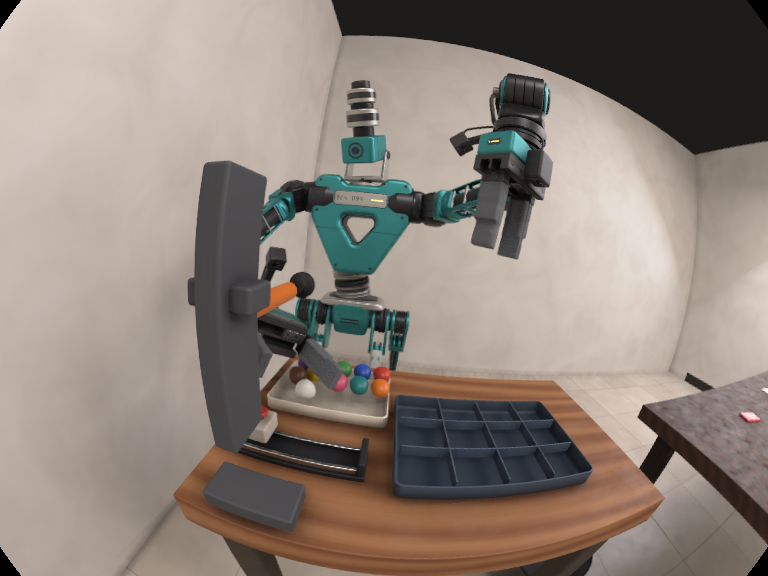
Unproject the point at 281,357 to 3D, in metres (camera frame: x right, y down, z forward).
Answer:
(-0.752, 0.510, 1.913)

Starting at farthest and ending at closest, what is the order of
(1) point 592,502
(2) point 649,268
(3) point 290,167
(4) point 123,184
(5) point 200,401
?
(2) point 649,268 → (3) point 290,167 → (5) point 200,401 → (4) point 123,184 → (1) point 592,502

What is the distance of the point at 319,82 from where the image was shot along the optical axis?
1707 mm

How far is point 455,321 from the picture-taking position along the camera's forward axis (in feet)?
7.40

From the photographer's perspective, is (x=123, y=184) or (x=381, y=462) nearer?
(x=381, y=462)

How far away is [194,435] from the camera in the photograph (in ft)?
2.83

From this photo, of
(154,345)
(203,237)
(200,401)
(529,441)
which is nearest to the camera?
(203,237)

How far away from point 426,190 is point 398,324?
150.1 centimetres

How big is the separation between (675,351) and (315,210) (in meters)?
4.46

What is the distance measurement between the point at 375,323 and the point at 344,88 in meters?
2.13

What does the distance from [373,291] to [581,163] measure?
2.27 m

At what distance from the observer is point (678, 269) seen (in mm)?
2030

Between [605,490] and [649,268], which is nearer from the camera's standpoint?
[605,490]

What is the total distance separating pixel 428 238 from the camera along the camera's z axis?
215.3 cm

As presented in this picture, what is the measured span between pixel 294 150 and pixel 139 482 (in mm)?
1910

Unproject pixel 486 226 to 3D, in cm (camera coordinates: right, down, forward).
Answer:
(11.0, -6.6, 28.2)

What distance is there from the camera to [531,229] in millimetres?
2094

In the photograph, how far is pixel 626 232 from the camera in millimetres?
2027

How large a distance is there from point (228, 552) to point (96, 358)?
76.0cm

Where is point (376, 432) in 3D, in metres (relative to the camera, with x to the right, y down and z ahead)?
(-0.010, 0.201, 0.354)

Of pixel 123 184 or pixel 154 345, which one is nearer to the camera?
pixel 123 184

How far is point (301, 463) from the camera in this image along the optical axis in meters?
0.26

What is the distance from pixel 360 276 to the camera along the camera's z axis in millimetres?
876
